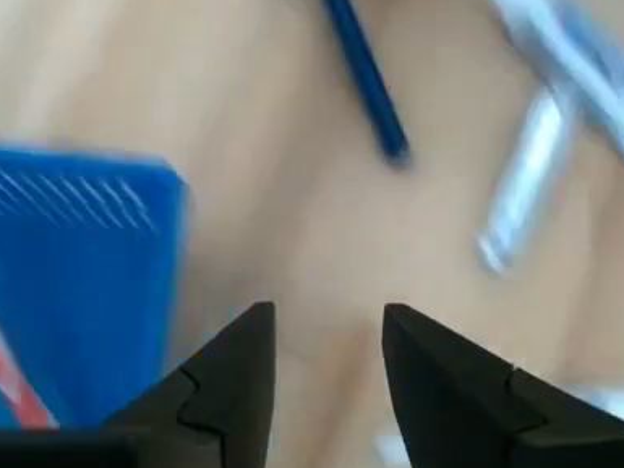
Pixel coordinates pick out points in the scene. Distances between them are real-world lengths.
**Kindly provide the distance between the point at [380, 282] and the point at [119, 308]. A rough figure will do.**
10 centimeters

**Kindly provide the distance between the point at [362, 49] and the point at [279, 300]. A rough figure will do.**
11 centimeters

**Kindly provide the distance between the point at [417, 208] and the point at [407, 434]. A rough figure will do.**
14 centimeters

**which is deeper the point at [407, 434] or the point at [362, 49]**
The point at [362, 49]

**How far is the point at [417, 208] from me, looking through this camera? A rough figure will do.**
22 centimeters

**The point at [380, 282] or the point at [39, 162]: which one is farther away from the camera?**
The point at [380, 282]

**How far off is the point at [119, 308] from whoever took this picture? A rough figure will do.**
20 centimeters

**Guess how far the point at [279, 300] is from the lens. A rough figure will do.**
21 centimeters

